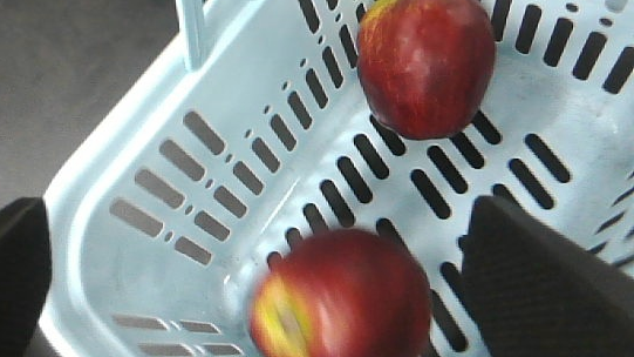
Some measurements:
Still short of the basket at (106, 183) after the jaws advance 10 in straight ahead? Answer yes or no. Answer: no
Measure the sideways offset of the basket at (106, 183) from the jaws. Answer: left 6.6 cm
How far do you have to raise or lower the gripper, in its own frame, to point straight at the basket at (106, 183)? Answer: down 5.4 cm
